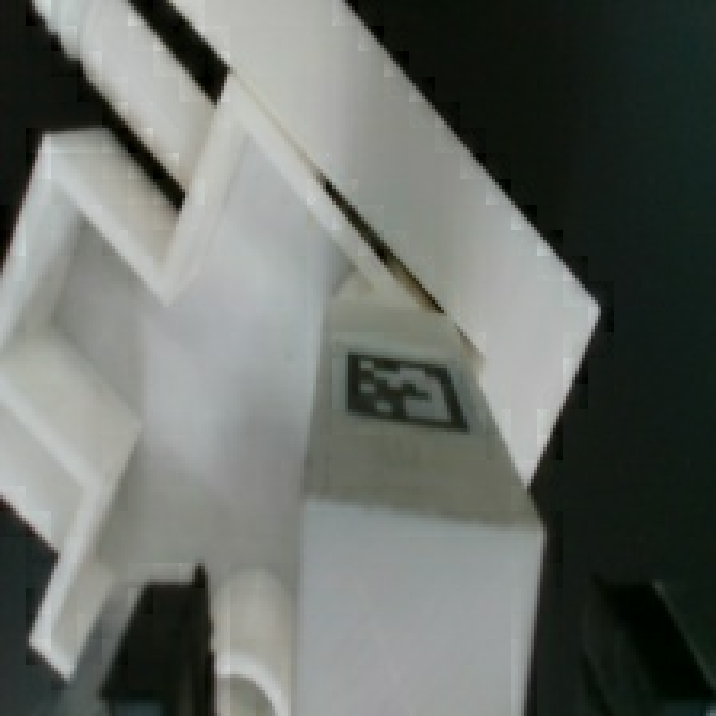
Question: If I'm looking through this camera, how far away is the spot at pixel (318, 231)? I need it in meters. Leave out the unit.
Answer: 0.147

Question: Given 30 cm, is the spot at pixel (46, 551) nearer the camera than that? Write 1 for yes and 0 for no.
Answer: 1

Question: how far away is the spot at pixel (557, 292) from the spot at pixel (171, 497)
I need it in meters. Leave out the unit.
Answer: 0.118

